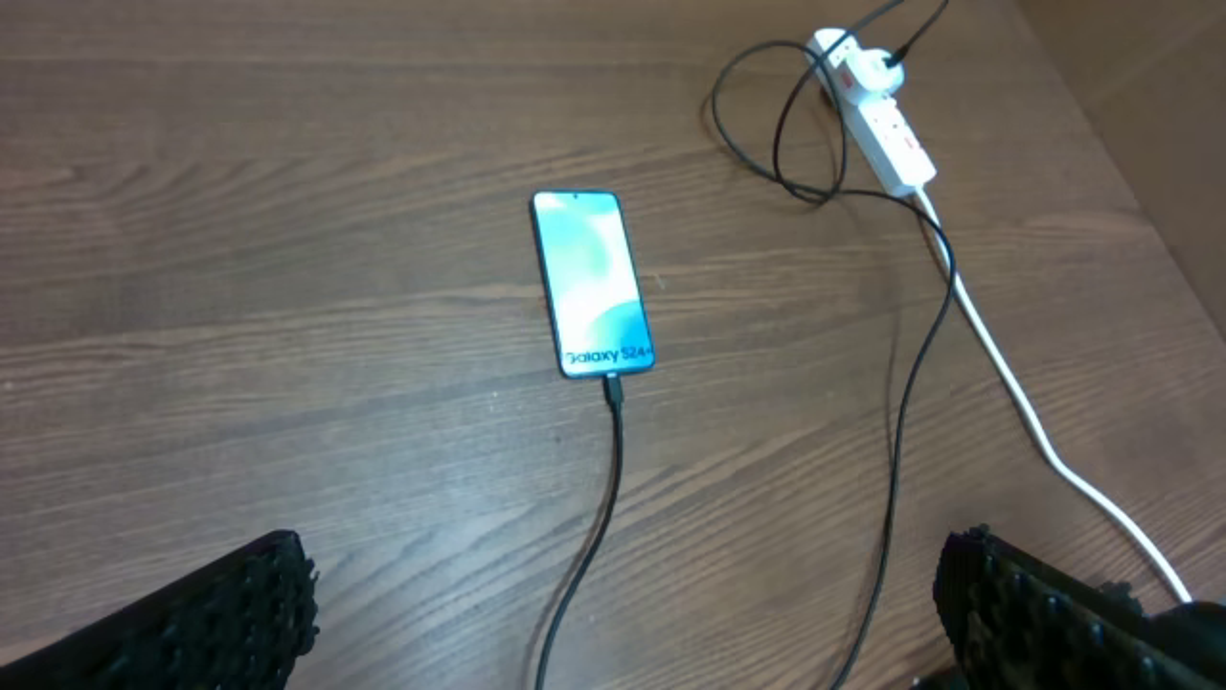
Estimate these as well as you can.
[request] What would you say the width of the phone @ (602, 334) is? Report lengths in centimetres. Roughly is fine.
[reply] 7 centimetres
